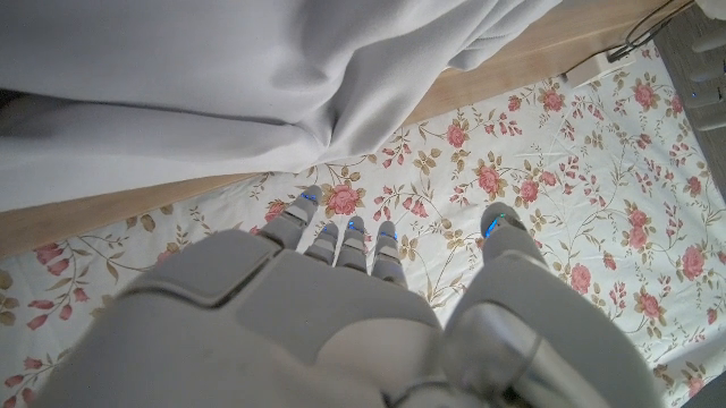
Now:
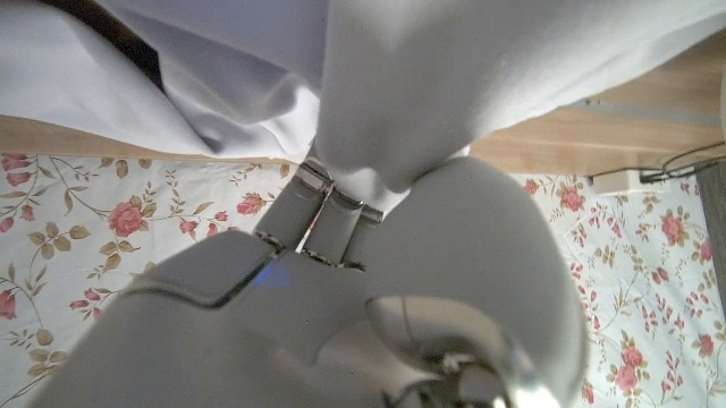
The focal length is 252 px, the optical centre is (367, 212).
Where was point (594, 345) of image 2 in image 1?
[605, 220]
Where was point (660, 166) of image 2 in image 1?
[623, 40]
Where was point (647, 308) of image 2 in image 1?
[640, 173]
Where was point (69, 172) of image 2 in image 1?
[102, 244]
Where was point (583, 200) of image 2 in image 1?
[563, 97]
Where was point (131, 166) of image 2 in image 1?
[155, 217]
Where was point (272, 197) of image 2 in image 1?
[293, 198]
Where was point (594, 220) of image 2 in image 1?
[577, 112]
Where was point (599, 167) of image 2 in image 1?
[569, 61]
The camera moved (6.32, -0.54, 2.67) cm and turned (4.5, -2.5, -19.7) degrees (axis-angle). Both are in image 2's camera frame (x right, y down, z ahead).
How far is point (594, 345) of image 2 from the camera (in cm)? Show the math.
Match in image 1: (605, 220)
Lens distortion: small, but non-square pixels can throw off triangulation
Depth by eye ≈ 57.0 cm
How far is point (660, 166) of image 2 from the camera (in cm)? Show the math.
Match in image 1: (623, 40)
Lens distortion: small, but non-square pixels can throw off triangulation
Depth by eye ≈ 54.2 cm
